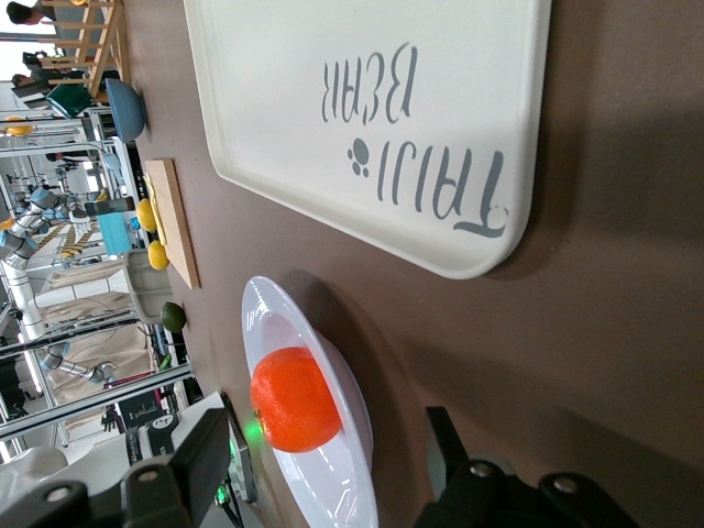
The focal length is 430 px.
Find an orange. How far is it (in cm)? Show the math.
Location: (292, 398)
Edges: (272, 352), (311, 449)
Size in pixels = √((311 − 272)² + (449 − 352)²) = 105 px
Real size ≈ 7.2 cm
Distance from the camera = focal length × real size / size in pixels = 430 × 7.2 / 105 = 29.5 cm
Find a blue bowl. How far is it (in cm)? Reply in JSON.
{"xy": [125, 103], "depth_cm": 88.4}
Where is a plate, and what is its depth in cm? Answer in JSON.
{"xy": [328, 479], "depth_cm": 33.9}
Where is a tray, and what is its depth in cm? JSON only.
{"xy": [382, 120], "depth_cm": 19.4}
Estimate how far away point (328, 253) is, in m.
0.283
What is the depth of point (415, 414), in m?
0.235
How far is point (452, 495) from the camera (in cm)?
9.7
